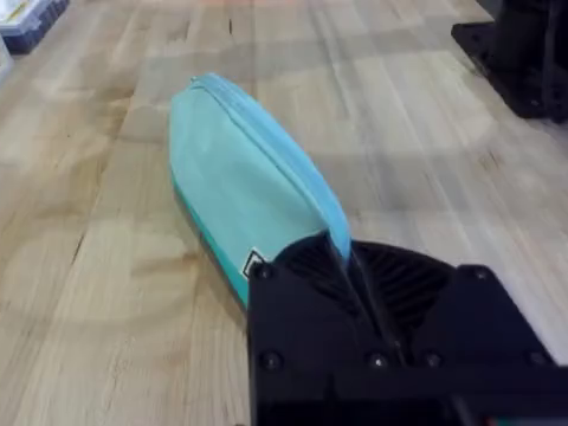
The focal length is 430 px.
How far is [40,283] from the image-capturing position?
28.6 centimetres

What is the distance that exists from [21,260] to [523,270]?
348 mm

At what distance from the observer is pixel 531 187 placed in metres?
0.358

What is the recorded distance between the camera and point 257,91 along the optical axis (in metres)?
0.469

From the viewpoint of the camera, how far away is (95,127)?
0.423 m

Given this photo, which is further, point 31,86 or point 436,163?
point 31,86

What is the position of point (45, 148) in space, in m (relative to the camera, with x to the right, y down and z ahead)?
(-0.231, -0.063, 0.399)

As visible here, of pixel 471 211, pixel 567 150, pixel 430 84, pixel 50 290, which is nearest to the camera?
pixel 50 290

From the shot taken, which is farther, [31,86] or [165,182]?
[31,86]

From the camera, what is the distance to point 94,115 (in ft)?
1.443

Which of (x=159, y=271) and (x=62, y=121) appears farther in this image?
(x=62, y=121)

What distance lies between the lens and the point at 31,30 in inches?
21.61

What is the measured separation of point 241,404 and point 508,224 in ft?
0.752

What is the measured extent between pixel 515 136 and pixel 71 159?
1.329ft

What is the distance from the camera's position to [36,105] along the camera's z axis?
1.493ft

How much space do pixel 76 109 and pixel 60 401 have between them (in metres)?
0.324

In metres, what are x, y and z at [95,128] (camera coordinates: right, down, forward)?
(-0.192, -0.086, 0.423)

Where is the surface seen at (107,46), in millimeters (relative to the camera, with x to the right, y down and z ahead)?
(-236, -222, 559)

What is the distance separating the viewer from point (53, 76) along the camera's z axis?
504mm

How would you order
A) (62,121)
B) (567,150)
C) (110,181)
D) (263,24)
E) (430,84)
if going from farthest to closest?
1. (263,24)
2. (430,84)
3. (62,121)
4. (567,150)
5. (110,181)

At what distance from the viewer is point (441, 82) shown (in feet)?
1.568

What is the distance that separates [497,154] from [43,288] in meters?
0.377

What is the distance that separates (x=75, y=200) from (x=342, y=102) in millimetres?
277
